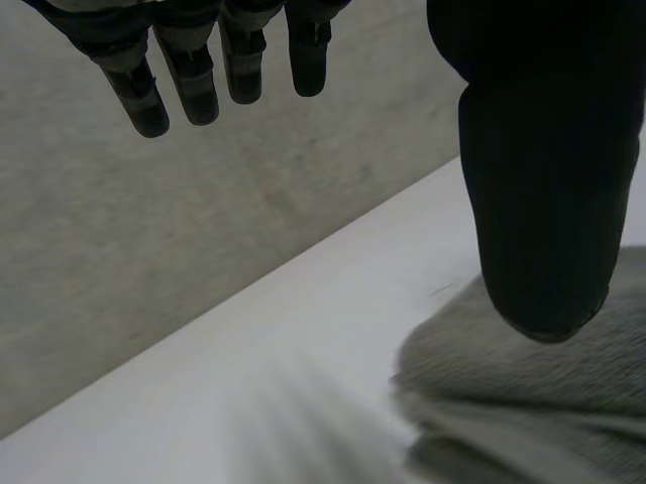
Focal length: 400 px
Query: which of the spot at pixel (152, 283) and the spot at pixel (410, 284) does the camera see from farther away
Result: spot at pixel (152, 283)
Query: Q: distance between the spot at pixel (152, 283) and the spot at pixel (292, 409)? Use mm. Digits only.
Result: 345
Query: What's the spatial distance between the spot at pixel (243, 189) and the spot at pixel (410, 284)? Use mm. Digits only.
Result: 327
